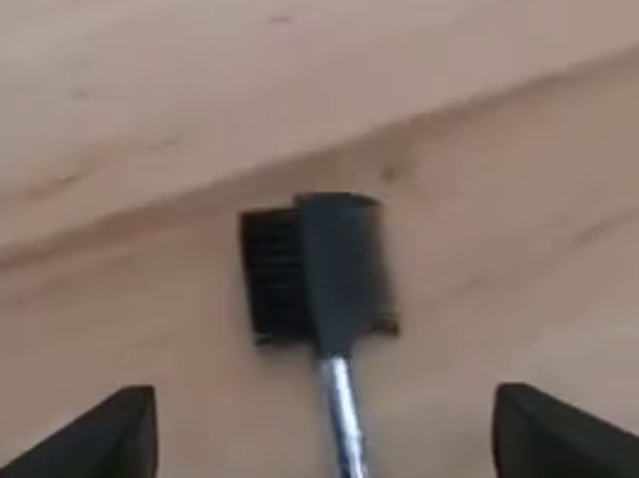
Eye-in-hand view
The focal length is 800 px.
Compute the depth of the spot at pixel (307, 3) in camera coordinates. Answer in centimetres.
It's about 16.3 cm away.
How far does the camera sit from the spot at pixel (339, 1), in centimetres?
Roughly 16.3 cm.
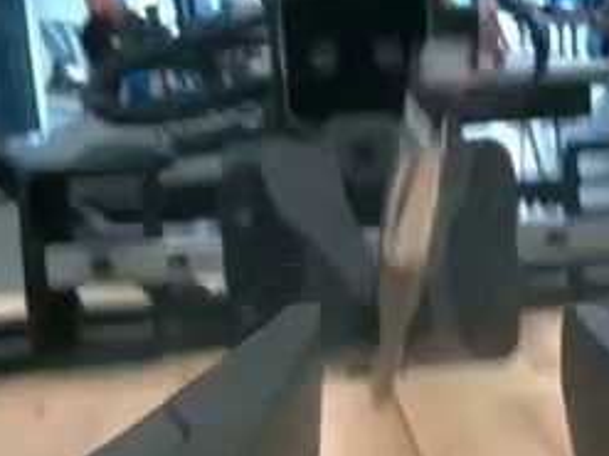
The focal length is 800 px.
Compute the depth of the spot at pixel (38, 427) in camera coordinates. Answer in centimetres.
It's about 50.9 cm away.
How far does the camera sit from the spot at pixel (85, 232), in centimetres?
Roughly 22.5 cm.
